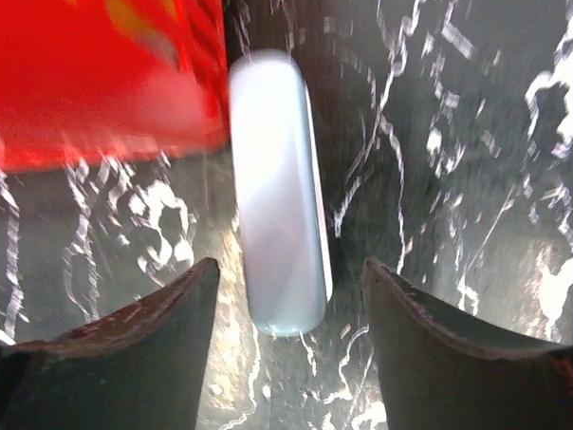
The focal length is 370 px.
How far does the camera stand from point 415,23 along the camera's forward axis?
163 millimetres

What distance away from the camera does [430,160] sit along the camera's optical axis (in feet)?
0.544

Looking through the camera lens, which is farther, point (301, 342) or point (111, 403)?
point (301, 342)

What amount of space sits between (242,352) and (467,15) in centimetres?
18.9

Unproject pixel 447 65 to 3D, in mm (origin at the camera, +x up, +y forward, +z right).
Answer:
(66, 162, 71)

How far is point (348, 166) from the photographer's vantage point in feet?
0.566

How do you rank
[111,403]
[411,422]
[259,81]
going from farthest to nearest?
[259,81] > [411,422] > [111,403]

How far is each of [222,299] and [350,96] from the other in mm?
117

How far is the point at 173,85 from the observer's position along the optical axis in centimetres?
10.3

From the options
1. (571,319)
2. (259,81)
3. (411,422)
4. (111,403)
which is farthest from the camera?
(571,319)

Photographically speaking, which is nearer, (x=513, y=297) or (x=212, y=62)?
(x=212, y=62)

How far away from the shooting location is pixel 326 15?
17.0 cm

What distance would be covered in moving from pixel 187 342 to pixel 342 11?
0.502 feet

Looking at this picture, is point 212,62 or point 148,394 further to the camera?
point 212,62

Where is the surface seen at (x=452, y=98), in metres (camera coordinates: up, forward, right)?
(0.052, 0.163, 0.073)

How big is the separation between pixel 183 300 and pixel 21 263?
159mm

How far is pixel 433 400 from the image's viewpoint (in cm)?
7.5

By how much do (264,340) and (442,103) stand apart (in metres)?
0.140

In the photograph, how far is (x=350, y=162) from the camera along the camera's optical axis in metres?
0.172

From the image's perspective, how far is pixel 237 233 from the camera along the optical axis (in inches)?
7.26

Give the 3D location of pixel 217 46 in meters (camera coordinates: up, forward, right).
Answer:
(0.068, 0.151, -0.028)

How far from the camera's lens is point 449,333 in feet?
0.243

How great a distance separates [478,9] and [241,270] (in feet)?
0.522
